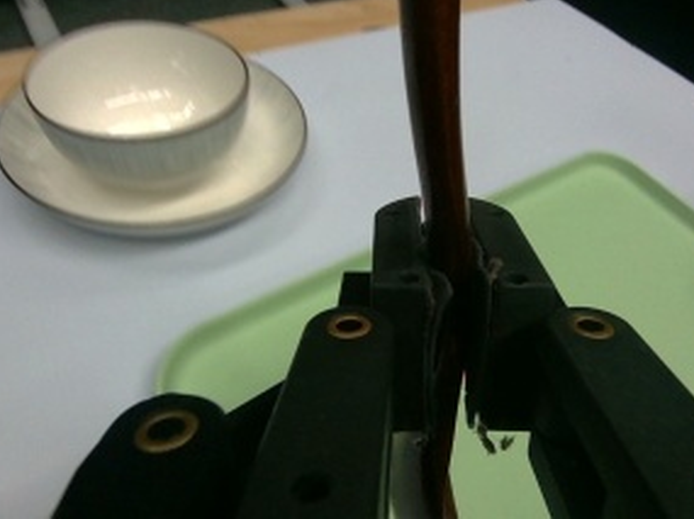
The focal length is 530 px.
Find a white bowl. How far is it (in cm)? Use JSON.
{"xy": [137, 86], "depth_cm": 32.8}
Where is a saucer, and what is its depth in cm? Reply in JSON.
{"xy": [110, 208], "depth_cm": 28.7}
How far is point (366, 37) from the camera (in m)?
0.51
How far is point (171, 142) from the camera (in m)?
0.27
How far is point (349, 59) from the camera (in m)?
0.47
